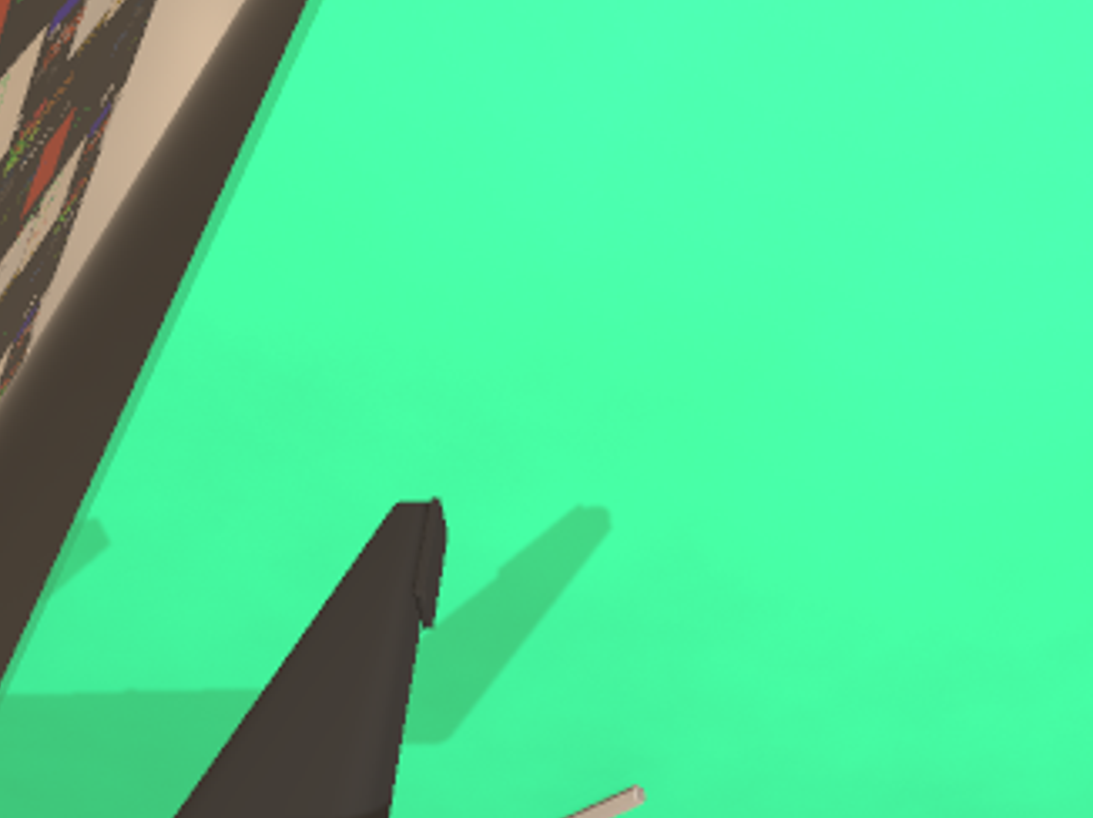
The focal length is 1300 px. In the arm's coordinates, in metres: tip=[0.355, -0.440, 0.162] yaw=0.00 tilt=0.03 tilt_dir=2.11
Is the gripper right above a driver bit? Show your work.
Driver bit: at (595, 816)
Going straight down, the gripper lands at: (757, 191)
Gap right in the image ~ -0.038 m
Gap up in the image ~ -0.181 m
Image right, in the arm's axes = (cos(yaw), sin(yaw)) = (cos(0.00), sin(0.00)) = (1.000, 0.000)
Image up, in the arm's axes = (-sin(yaw), cos(yaw)) = (0.000, 1.000)
Move = gap right * image right + gap up * image up = -0.038 * (1.000, 0.000) + (-0.181) * (0.000, 1.000) = (-0.038, -0.181) m
Goal = tip + move = (0.355, -0.440) + (-0.038, -0.181) = (0.317, -0.621) m
Length of the move = sqrt((-0.038)**2 + (-0.181)**2) = 0.185 m
Lined up (within 0.02 m)? 0.185 >= 0.02, so no
